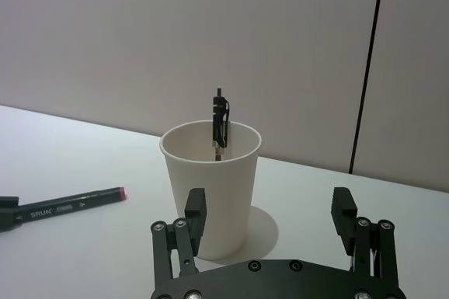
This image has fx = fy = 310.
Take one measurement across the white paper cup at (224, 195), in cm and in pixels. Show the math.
Real size ≈ 12.7 cm
Edge pixels: (204, 121), (238, 247)
Size in the image = √((238 - 204)² + (247 - 121)²) = 131 px
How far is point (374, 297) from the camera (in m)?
0.10
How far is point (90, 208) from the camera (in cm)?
35.3
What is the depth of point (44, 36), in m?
0.55
